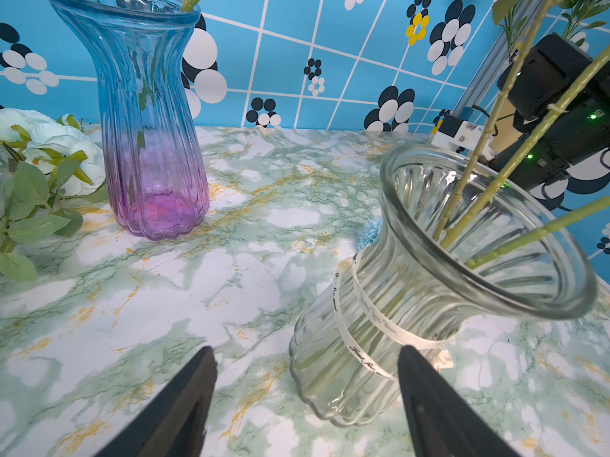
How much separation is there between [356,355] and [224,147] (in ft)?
1.328

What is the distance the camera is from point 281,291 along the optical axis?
0.308 metres

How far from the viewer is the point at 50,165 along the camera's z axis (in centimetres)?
28.7

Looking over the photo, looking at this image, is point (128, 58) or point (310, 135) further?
point (310, 135)

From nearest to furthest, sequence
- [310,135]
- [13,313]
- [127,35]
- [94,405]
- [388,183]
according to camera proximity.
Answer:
[388,183], [127,35], [94,405], [13,313], [310,135]

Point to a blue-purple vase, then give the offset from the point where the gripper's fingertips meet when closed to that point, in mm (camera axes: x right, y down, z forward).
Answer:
[149, 138], offset (-146, -126, 138)

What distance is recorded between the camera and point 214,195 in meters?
0.380

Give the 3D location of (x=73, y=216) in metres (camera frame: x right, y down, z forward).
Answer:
(-0.276, -0.014, 0.301)

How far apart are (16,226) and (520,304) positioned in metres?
0.369

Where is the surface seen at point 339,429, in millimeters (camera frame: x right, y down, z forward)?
(31, 168, 239)

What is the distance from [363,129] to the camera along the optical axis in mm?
657

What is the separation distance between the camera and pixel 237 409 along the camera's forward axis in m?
0.228

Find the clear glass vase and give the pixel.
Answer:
[440,284]

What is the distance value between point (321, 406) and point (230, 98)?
477 mm

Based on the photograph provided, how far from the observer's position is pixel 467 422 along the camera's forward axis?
2.78 inches

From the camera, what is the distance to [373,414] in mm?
209

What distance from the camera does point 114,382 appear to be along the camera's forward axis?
217 millimetres

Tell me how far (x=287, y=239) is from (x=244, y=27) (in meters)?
0.337

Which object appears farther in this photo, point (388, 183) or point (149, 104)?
point (149, 104)
